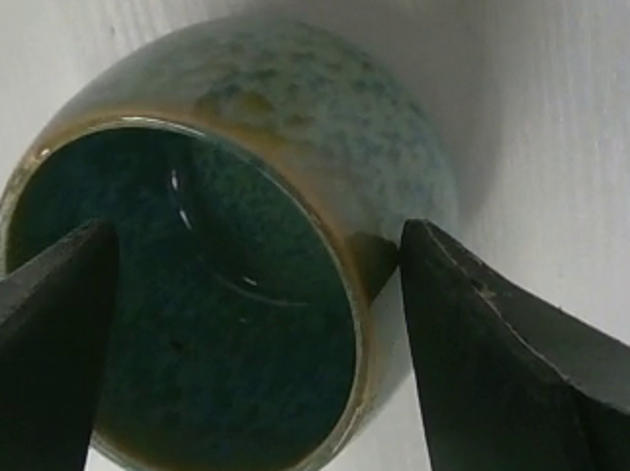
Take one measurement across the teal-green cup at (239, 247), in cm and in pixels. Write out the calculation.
Real size: about 9.3 cm
Opposite edges: (128, 56), (349, 437)
Size in pixels = sqrt((349 - 128)^2 + (437 - 56)^2) = 440 px
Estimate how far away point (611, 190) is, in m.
0.20
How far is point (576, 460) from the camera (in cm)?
6.4
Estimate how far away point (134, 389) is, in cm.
18.7
